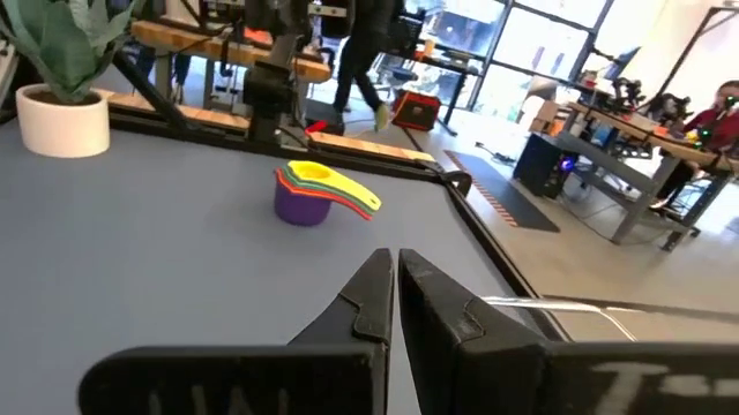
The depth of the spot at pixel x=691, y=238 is 3.50 meters.
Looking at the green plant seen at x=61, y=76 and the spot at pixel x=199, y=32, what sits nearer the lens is the green plant seen at x=61, y=76.
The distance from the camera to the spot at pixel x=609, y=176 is 3.48 meters.
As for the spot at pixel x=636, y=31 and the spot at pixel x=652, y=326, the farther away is the spot at pixel x=636, y=31.
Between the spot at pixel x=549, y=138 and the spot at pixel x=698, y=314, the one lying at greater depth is the spot at pixel x=549, y=138.
